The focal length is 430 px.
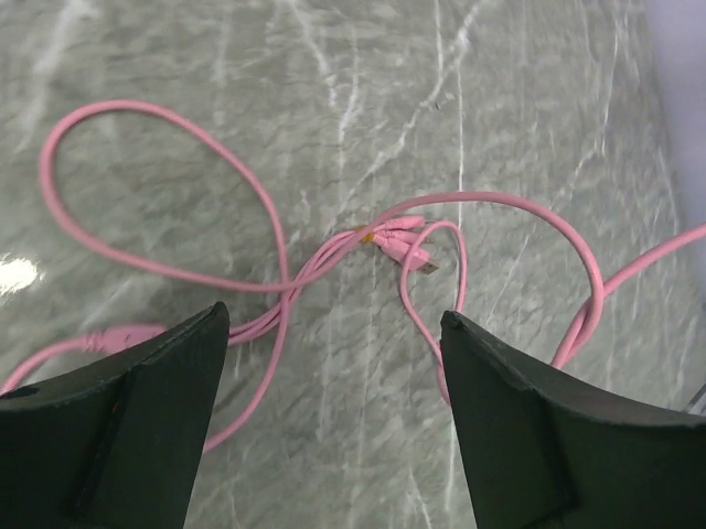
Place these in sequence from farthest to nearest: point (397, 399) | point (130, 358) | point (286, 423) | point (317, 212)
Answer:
point (397, 399) > point (317, 212) > point (286, 423) > point (130, 358)

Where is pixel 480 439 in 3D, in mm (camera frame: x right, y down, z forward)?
(31, 42, 104)

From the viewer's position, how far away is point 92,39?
198 mm

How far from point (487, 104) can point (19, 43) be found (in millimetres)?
306

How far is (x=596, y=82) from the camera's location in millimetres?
455

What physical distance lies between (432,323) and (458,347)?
176 mm

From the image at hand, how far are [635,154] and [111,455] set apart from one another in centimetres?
58.0

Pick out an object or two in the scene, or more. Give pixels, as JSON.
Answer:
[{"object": "pink cable", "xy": [320, 265]}]

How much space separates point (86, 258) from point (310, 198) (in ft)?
0.392

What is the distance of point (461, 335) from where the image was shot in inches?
4.86

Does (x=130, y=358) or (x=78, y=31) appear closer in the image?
(x=130, y=358)

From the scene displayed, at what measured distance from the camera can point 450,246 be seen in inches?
12.44

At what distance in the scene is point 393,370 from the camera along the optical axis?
27.9 centimetres

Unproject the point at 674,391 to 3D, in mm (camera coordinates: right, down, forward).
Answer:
(381, 147, 503)

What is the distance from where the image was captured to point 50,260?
18.3 centimetres

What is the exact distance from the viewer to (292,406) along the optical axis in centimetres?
23.9

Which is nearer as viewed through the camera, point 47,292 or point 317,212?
point 47,292

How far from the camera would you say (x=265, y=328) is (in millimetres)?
230
